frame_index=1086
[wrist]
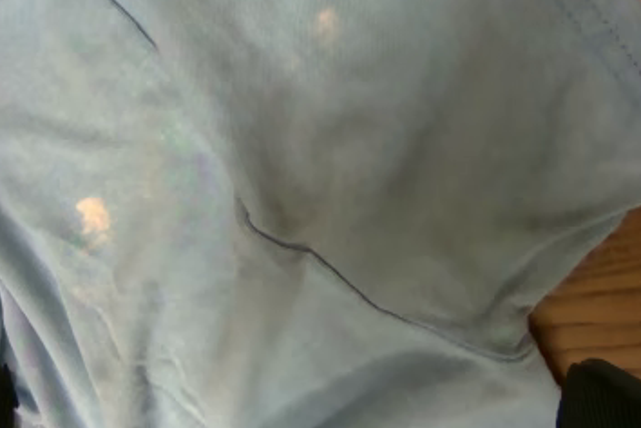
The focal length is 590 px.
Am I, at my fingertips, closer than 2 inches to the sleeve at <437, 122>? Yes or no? no
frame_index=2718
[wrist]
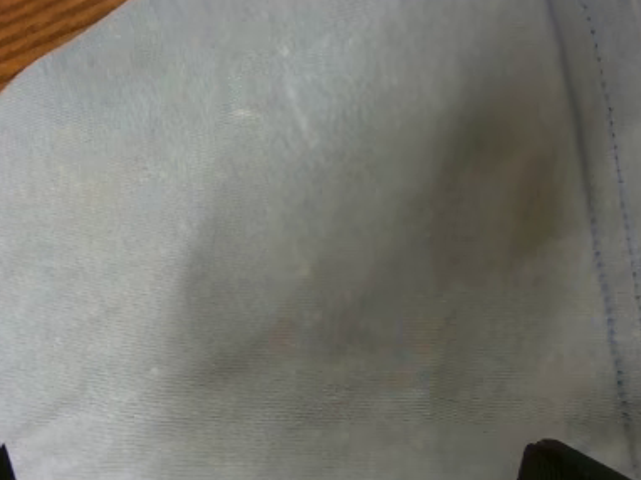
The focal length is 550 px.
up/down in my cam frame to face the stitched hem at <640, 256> up
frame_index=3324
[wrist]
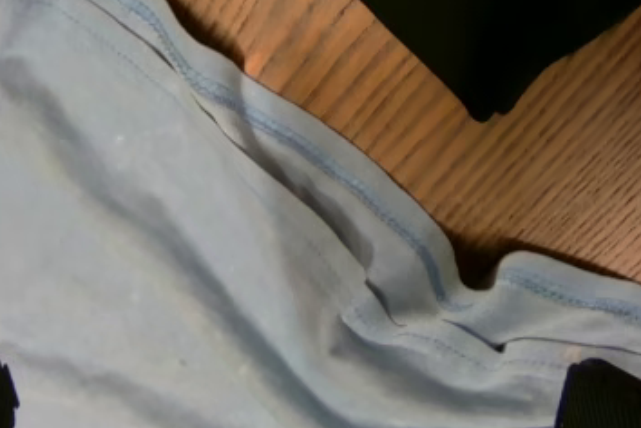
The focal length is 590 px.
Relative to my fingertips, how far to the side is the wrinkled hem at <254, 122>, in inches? 0.5 inches left
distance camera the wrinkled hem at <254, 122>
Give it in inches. approx. 8.3 inches
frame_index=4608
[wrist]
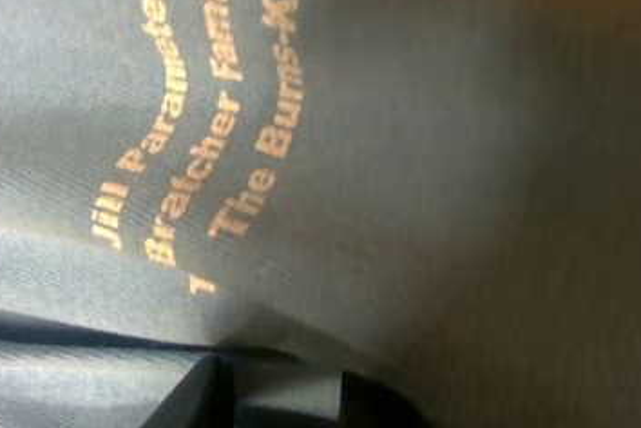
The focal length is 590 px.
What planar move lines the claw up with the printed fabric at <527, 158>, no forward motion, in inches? 1.2 inches right / 1.7 inches up
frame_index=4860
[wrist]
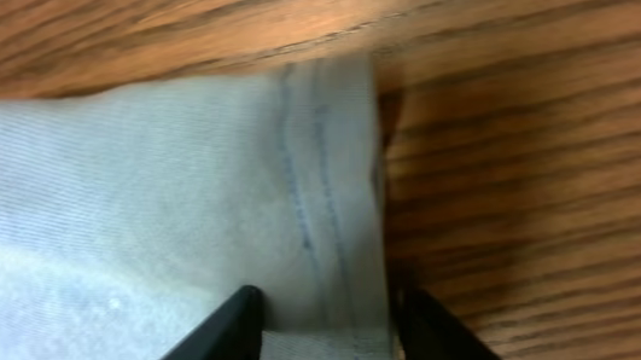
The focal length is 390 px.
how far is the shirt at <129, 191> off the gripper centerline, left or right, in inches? 1.8 inches left
